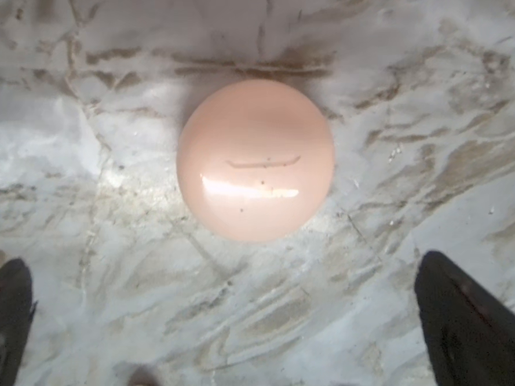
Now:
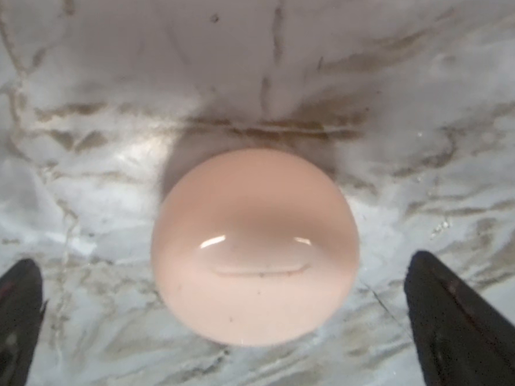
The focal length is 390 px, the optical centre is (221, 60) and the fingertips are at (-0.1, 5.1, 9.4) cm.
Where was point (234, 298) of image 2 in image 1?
[243, 189]
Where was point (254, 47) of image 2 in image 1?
[252, 3]
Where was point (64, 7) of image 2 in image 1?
out of view
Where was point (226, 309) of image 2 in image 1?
[237, 202]
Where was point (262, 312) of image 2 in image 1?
[264, 202]
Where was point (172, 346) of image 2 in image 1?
[184, 278]
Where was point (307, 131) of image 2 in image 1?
[292, 71]
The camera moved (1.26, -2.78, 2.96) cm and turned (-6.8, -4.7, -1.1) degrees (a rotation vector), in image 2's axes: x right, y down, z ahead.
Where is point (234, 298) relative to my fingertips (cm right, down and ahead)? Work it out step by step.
Same point in image 1: (243, 189)
Lens distortion: small
With the camera's turn undone = (243, 189) rotated by (6.8, 4.7, 1.1) degrees = (272, 141)
Parallax in y = 141 - 298 = -157 px
Pixels from centre = 141 - 60 = 81 px
Depth = (focal length * move down - pixels from centre * move ahead) / parallax = (390 * (-2.78) - 81 * 2.96) / (-157) = (-1084.2 - 239.76) / (-157) = -1323.96 / (-157) = 8.4 cm
Right of the camera ≈ 0.3 cm
Down from the camera ≈ 4.8 cm
From the fingertips = (right, down, depth) - fingertips = (0.3, 4.8, 8.4) - (-0.1, 5.1, 9.4) = (0.4, -0.3, -1.0) cm
Between the fingers? yes
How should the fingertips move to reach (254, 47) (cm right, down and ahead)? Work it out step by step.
Same point in image 1: (252, 3)
Lens distortion: small
With the camera's turn undone = (252, 3) rotated by (6.8, 4.7, 1.1) degrees = (287, -45)
Parallax in y = -45 - 47 = -92 px
Pixels from centre = -45 - 60 = -105 px
Depth = (focal length * move down - pixels from centre * move ahead) / parallax = (390 * (-2.78) - (-105) * 2.96) / (-92) = (-1084.2 - (-310.8)) / (-92) = -773.4 / (-92) = 8.4 cm
Right of the camera = (x - centre x) * depth / focal length = (254 - 221) * 8.4 / 390 = 0.7 cm
Down from the camera = (y - centre y) * depth / focal length = (47 - 60) * 8.4 / 390 = -0.3 cm
From the fingertips = (right, down, depth) - fingertips = (0.7, -0.3, 8.4) - (-0.1, 5.1, 9.4) = (0.8, -5.4, -1.0) cm
Between the fingers? no
